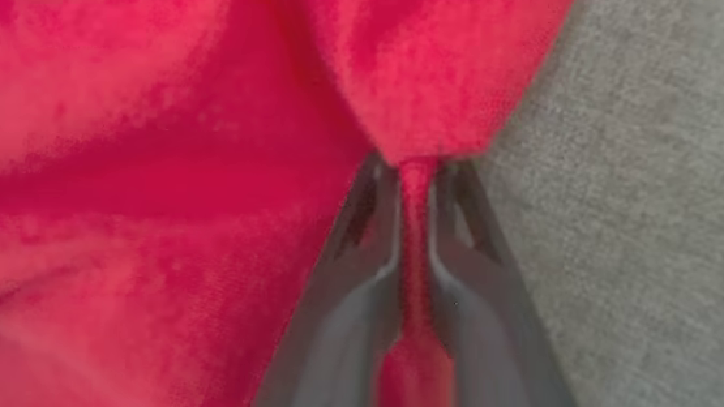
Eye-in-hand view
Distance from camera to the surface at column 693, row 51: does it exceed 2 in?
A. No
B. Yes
B.
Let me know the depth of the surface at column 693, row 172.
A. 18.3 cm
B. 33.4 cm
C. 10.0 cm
C.
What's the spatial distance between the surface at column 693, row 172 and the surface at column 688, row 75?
1.6 cm
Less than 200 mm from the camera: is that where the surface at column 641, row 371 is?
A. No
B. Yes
B.
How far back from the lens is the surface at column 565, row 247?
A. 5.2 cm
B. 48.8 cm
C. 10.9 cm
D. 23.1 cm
C.
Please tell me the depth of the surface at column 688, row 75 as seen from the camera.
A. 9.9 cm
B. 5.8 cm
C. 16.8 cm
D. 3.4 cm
A.
